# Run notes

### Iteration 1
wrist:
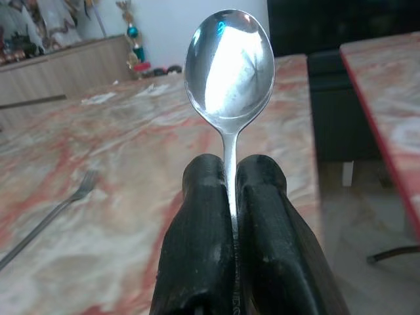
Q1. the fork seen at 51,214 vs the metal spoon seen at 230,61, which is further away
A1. The fork.

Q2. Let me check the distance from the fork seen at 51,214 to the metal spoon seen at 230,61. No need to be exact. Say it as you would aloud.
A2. Thirteen inches.

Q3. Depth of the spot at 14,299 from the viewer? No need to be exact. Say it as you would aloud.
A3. Nine inches.


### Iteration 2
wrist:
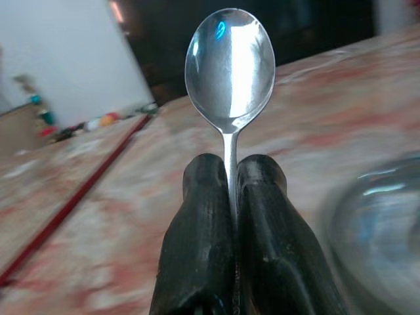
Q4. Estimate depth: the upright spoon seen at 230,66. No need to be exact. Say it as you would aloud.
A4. Five inches.

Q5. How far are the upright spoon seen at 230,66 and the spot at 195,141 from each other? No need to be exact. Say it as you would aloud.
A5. Fifteen inches.

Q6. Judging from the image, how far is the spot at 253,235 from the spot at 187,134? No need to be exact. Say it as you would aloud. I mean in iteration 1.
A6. Seventeen inches.

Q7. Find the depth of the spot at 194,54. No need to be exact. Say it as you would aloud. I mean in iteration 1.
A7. Five inches.


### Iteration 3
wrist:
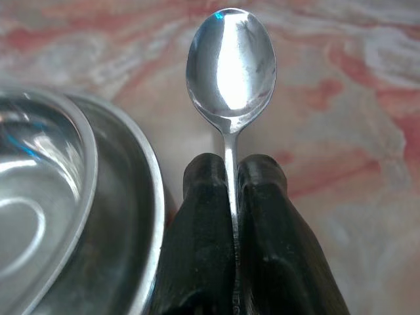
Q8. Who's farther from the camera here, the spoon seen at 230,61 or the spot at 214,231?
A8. The spoon seen at 230,61.

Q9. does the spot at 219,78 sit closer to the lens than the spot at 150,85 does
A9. Yes.

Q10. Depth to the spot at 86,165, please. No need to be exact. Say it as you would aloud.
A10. Five inches.

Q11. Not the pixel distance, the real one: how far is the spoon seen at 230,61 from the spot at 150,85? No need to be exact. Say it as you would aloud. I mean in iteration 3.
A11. Five inches.


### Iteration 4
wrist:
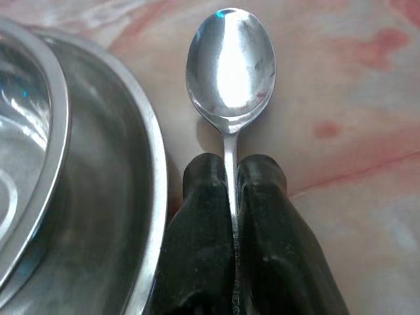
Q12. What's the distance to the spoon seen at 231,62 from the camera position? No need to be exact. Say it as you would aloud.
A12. Five inches.

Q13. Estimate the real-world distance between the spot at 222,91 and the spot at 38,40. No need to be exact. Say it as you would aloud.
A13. Three inches.

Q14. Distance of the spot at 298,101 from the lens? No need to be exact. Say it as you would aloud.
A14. Five inches.


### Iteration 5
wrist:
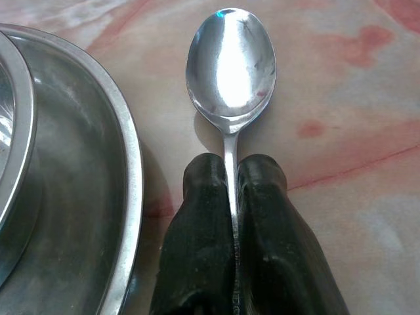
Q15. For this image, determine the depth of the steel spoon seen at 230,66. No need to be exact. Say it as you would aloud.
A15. Five inches.

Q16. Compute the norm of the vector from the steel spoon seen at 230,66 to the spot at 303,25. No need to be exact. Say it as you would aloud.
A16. Three inches.

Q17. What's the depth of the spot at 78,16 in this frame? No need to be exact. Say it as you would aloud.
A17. Seven inches.

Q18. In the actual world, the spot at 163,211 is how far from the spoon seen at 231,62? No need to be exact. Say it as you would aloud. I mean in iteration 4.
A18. Three inches.


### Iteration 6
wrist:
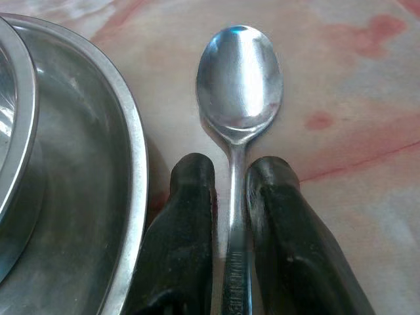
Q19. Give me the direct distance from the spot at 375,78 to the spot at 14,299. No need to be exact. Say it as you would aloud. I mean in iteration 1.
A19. Twenty-four inches.

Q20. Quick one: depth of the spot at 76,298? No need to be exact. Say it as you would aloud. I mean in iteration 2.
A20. Ten inches.

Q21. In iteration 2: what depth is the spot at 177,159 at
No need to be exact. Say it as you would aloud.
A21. Eighteen inches.

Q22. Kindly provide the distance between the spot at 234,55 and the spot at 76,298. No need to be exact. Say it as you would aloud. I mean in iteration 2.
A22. Ten inches.

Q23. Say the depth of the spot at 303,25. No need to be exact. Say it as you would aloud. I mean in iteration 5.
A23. Six inches.

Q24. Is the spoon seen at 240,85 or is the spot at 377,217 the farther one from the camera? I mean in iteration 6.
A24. The spoon seen at 240,85.

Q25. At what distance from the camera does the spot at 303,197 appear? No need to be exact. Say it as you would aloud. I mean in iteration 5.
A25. Four inches.

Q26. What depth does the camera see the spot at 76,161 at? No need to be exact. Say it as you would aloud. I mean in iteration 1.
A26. Nineteen inches.

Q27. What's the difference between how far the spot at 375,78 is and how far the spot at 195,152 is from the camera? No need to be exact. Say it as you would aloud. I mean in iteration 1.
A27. Three inches.

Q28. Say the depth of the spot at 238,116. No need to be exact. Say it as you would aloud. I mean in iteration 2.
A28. Five inches.

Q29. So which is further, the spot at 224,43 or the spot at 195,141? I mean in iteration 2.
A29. The spot at 195,141.

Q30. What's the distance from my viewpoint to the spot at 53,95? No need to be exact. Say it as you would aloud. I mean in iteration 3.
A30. Six inches.

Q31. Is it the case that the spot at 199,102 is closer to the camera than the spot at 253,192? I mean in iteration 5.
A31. No.

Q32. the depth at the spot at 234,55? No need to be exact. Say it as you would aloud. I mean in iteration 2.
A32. Five inches.

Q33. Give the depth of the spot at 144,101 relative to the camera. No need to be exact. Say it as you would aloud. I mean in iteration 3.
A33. Eight inches.

